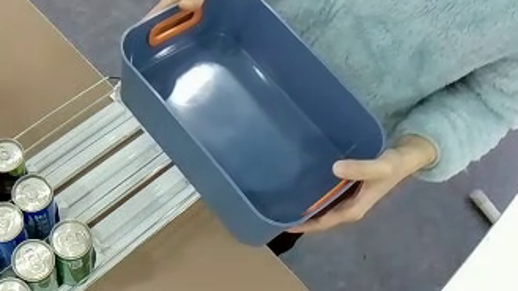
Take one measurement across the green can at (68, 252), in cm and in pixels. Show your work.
Actual size ≈ 4.8 cm
Endpoints: (55, 256), (93, 246)
Size in the image = √((93 - 55)² + (256 - 246)²) = 39 px
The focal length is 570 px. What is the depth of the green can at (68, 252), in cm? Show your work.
Distance = focal length · actual size / size in the image = 570 · 4.8 / 39 = 70.2 cm
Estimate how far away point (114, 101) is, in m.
0.92
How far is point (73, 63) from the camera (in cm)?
94.6
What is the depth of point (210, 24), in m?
0.72
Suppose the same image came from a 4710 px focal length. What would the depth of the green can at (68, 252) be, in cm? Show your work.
Distance = focal length · actual size / size in the image = 4710 · 4.8 / 39 = 579.7 cm
